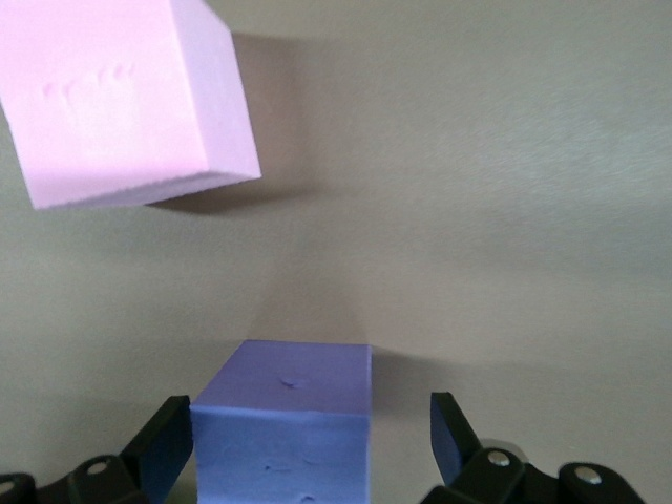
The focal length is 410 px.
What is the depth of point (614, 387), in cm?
17.7
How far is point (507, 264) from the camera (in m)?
0.173
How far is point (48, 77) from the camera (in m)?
0.118
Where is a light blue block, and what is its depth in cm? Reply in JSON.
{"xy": [280, 420], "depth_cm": 12.7}
